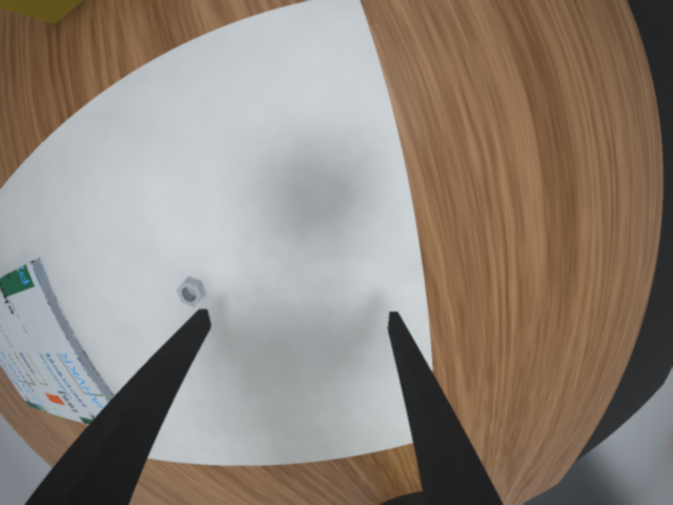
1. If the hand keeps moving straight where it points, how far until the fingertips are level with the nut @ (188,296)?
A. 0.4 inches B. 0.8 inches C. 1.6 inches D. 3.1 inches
B. 0.8 inches
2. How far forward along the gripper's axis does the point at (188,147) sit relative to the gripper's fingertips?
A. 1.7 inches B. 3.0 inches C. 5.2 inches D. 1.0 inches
D. 1.0 inches
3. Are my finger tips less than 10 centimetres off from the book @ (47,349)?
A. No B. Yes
A. No
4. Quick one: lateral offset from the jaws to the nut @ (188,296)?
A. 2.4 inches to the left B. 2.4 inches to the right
A. 2.4 inches to the left
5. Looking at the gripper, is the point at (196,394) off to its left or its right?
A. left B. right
A. left
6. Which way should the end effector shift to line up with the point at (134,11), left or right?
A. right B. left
B. left
